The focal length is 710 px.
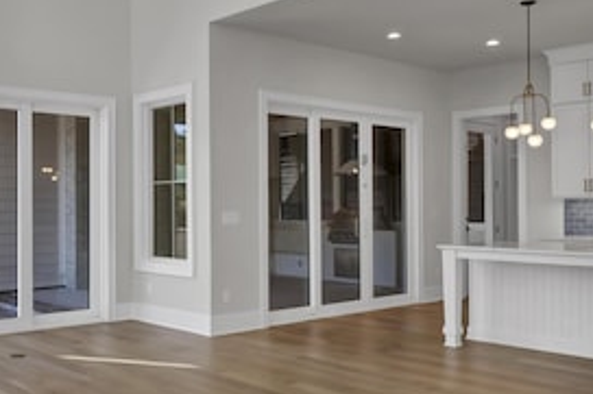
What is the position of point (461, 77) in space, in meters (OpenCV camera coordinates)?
(2.01, -1.50, 9.40)

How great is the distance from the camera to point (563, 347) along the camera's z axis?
235 inches

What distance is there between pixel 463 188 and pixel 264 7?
425cm

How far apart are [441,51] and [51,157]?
4.42 m

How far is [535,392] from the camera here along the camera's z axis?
476 centimetres

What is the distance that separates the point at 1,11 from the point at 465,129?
587cm

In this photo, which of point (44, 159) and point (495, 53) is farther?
point (495, 53)

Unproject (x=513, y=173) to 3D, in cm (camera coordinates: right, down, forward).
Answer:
(287, -32, 1019)

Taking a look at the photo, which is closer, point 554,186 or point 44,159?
point 44,159

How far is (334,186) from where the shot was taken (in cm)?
792

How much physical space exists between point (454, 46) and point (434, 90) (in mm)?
1287

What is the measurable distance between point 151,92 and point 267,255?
2.03m

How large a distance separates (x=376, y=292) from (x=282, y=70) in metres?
2.88

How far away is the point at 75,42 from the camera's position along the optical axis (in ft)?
22.8

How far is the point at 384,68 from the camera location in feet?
28.0

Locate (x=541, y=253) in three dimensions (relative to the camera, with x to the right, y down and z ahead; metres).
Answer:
(1.77, 0.42, 5.57)

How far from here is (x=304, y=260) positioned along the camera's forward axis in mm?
7590

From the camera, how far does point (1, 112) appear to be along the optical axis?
6489mm

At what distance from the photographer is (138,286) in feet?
23.8

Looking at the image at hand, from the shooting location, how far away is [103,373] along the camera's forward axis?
4.99m

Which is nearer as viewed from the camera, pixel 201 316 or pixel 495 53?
pixel 201 316
